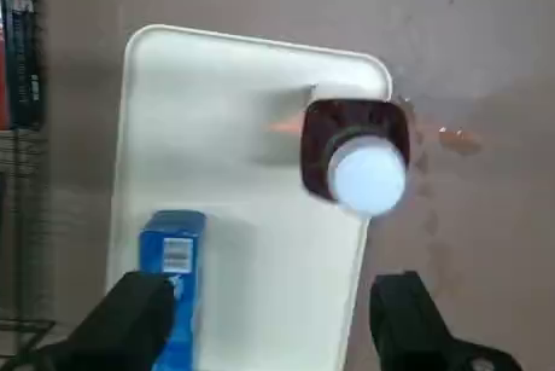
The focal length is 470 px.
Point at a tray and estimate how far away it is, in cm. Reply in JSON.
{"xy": [204, 94], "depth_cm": 47.6}
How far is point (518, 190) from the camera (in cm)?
49.5
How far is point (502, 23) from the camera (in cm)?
46.7
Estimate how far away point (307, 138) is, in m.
0.304
